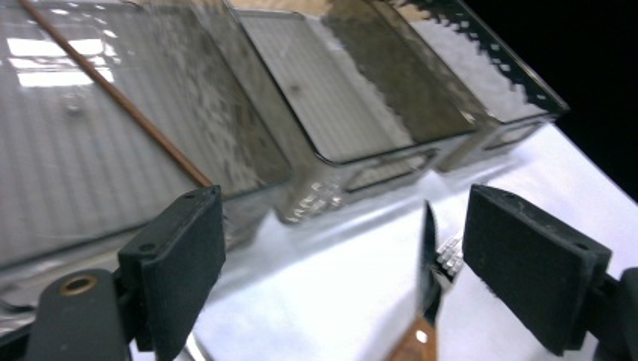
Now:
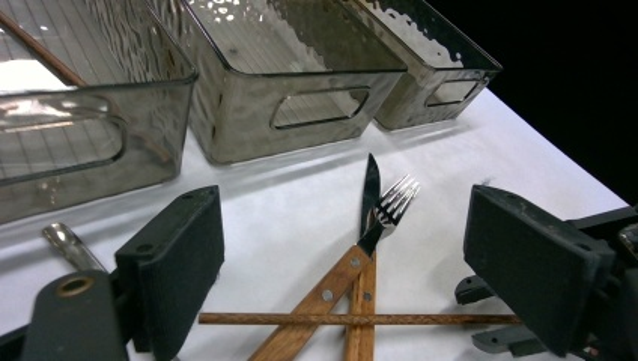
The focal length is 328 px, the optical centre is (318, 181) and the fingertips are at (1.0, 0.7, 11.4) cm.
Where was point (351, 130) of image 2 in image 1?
[411, 179]
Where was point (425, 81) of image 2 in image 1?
[489, 132]
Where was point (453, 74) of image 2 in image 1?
[518, 124]
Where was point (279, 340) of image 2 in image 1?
out of view
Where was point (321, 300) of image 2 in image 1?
out of view
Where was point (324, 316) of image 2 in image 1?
out of view
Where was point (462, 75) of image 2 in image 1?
[527, 123]
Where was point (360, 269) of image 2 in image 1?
[426, 344]
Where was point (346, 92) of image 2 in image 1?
[417, 156]
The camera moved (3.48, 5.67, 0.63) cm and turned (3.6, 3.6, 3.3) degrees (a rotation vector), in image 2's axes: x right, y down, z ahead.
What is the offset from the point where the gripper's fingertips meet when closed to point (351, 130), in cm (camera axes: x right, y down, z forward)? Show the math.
Match in image 1: (411, 179)
Lens distortion: small
With the camera's turn undone = (411, 179) rotated by (-3.6, -3.6, -3.3) degrees = (390, 195)
Disparity in y = 195 - 130 = 65 px
Pixels from centre = 195 - 181 = 14 px
Depth = (focal length × move down - pixels from centre × move ahead) / disparity = (328 × 5.67 - 14 × 0.63) / 65 = (1859.76 - 8.82) / 65 = 1850.94 / 65 = 28.5 cm
Right of the camera = (x - centre x) × depth / focal length = (351 - 318) × 28.5 / 328 = 2.9 cm
Down from the camera = (y - centre y) × depth / focal length = (130 - 181) × 28.5 / 328 = -4.4 cm
Offset = (right, down, depth) - fingertips = (2.9, -4.4, 28.5) - (1.0, 0.7, 11.4) = (1.9, -5.1, 17.1) cm
Between the fingers? no
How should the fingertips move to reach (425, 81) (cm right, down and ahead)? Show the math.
Match in image 1: (489, 132)
Lens distortion: small
With the camera's turn undone = (489, 132) rotated by (-3.6, -3.6, -3.3) degrees = (460, 145)
Disparity in y = 145 - 81 = 64 px
Pixels from centre = 145 - 181 = -36 px
Depth = (focal length × move down - pixels from centre × move ahead) / disparity = (328 × 5.67 - (-36) × 0.63) / 64 = (1859.76 - (-22.68)) / 64 = 1882.44 / 64 = 29.4 cm
Right of the camera = (x - centre x) × depth / focal length = (425 - 318) × 29.4 / 328 = 9.6 cm
Down from the camera = (y - centre y) × depth / focal length = (81 - 181) × 29.4 / 328 = -9.0 cm
Offset = (right, down, depth) - fingertips = (9.6, -9.0, 29.4) - (1.0, 0.7, 11.4) = (8.6, -9.7, 18.0) cm
Between the fingers? no
